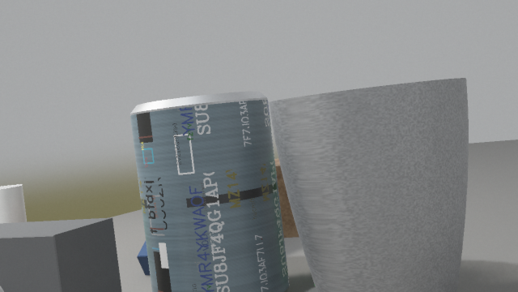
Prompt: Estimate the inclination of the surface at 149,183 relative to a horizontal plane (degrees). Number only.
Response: 90

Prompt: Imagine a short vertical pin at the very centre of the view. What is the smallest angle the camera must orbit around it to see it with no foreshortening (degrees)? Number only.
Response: 2

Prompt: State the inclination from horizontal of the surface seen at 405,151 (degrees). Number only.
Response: 85

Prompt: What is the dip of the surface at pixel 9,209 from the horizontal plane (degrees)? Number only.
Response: 90

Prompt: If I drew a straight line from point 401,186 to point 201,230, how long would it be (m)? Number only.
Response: 0.11

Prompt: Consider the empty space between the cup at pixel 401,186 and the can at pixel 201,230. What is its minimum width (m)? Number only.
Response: 0.02

